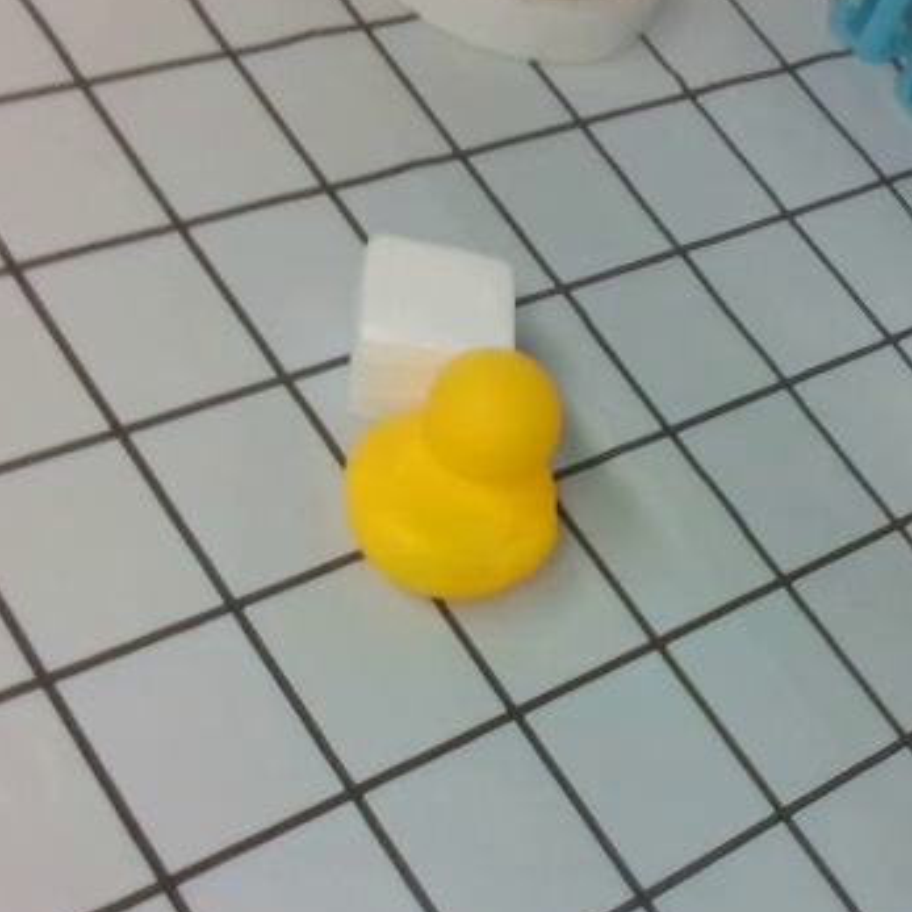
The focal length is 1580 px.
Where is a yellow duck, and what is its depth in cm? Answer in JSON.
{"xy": [448, 479], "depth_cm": 33.5}
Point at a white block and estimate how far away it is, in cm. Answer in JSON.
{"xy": [437, 303], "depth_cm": 35.5}
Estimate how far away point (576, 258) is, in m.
0.412
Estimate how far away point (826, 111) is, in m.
0.472
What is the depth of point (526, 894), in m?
0.319
